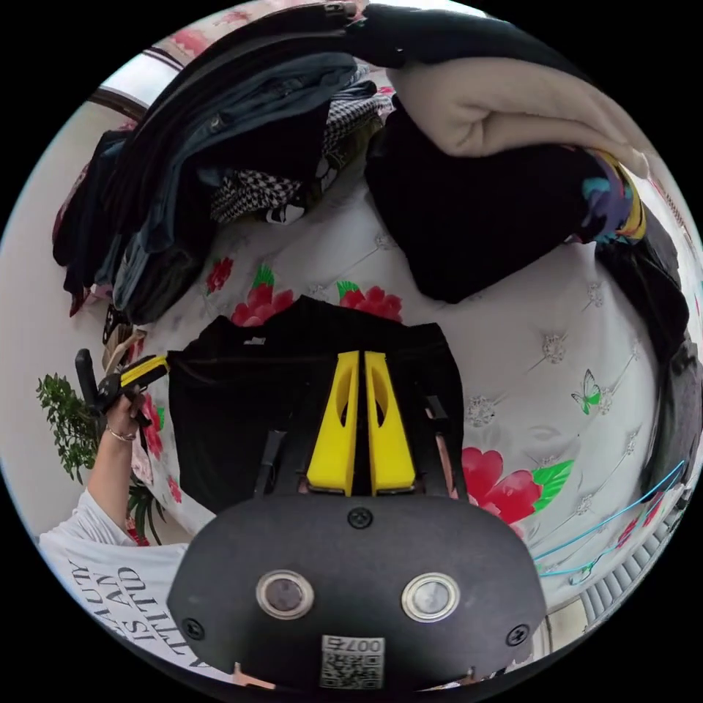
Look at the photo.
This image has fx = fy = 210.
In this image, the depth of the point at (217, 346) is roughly 0.305 metres.
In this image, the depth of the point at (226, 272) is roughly 0.351 metres.
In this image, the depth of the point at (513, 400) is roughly 0.187 metres.
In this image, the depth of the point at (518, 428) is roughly 0.181 metres.
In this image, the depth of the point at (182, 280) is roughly 0.369 metres.
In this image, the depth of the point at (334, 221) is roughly 0.279 metres.
